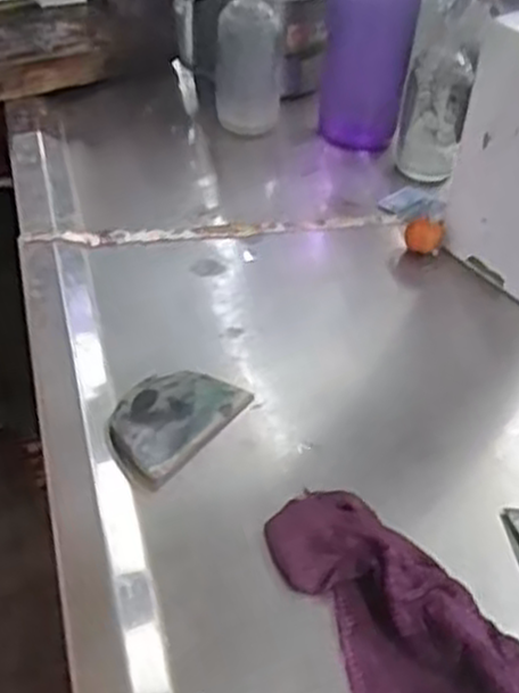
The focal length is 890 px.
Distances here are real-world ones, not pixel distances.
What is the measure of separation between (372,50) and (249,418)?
38.6cm

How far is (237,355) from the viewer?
59.0 cm

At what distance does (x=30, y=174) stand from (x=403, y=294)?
0.977 feet

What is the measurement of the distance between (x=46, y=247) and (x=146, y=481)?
231 mm

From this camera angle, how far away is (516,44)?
1.898ft

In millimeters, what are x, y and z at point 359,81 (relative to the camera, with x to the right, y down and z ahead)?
(89, -228, 802)

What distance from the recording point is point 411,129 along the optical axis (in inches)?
31.34

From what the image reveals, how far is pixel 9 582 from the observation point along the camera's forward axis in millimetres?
1148

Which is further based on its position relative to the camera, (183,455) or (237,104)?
(237,104)

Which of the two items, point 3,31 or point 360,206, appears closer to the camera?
point 360,206

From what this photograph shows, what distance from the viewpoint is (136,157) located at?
2.693ft

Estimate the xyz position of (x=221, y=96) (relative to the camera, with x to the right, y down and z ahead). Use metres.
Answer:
(-0.031, -0.215, 0.816)

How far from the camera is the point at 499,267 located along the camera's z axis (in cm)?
65.5

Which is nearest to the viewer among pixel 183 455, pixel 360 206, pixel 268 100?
pixel 183 455

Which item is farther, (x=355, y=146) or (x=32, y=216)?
(x=355, y=146)

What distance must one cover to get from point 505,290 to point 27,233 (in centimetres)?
34.8

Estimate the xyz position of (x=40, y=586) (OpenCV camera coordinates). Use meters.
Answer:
(-0.276, 0.305, 1.132)

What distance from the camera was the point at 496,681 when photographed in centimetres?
37.4

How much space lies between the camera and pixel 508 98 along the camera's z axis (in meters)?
0.598

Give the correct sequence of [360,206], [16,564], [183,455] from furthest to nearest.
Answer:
1. [16,564]
2. [360,206]
3. [183,455]

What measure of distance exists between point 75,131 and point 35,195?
141 mm

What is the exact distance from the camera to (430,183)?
0.788 m

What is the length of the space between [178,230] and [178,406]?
7.99 inches
